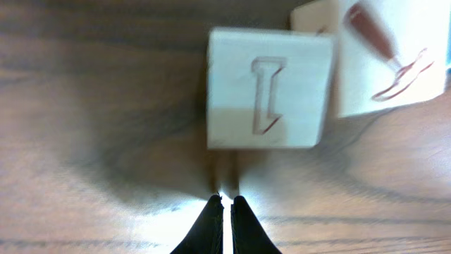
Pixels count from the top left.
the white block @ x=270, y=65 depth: 5 cm
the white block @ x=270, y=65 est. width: 3 cm
